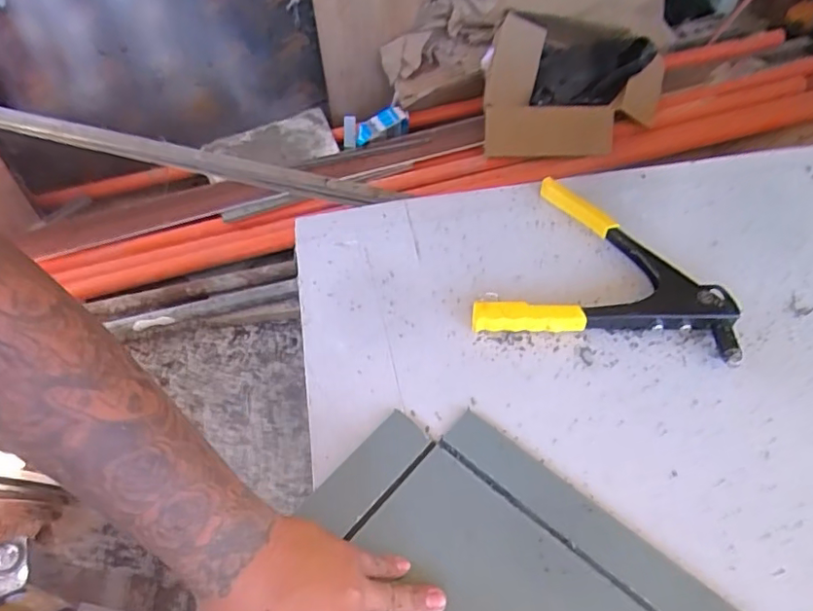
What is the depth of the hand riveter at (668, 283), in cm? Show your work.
Edges: (472, 310), (739, 343)
Real size ~ 28.4 cm
Apparent size = sqrt((739 - 472)**2 + (343 - 310)**2) = 269 px
Focal length ~ 560 px
Distance from the camera = focal length * real size / apparent size = 560 * 28.4 / 269 = 59.1 cm
